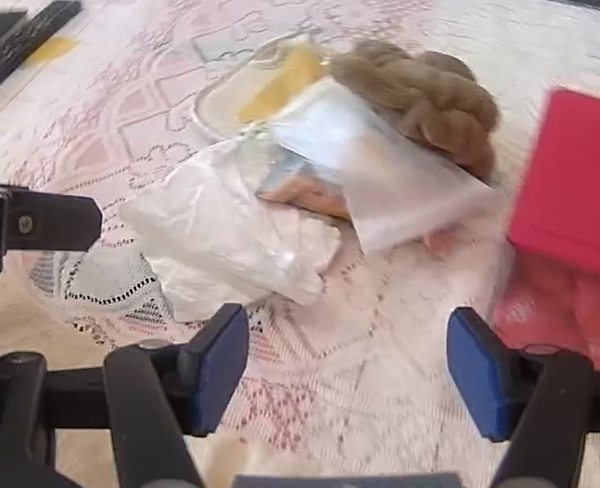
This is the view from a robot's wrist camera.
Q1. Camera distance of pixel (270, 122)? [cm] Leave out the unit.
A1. 39.9

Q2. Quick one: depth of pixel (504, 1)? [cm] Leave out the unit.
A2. 57.9

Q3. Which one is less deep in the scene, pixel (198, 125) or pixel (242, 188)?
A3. pixel (242, 188)

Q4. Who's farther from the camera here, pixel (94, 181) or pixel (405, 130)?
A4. pixel (94, 181)

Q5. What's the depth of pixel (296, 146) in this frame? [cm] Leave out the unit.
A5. 37.9

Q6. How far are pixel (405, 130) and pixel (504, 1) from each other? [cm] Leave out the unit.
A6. 32.3

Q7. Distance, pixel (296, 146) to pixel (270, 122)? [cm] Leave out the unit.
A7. 3.3

